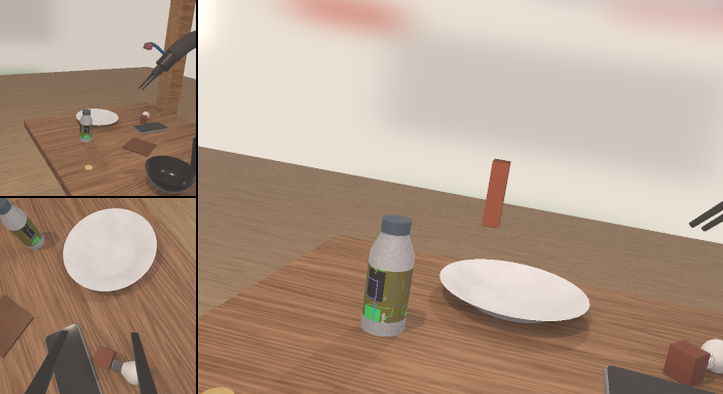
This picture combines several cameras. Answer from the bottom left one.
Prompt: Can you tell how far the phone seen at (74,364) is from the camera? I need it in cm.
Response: ~31.2 centimeters

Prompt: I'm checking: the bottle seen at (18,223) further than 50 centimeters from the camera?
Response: no

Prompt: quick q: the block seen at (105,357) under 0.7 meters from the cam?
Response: yes

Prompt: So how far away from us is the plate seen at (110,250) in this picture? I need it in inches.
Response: ~14.6 inches

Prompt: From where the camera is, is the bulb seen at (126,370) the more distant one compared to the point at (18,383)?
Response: no

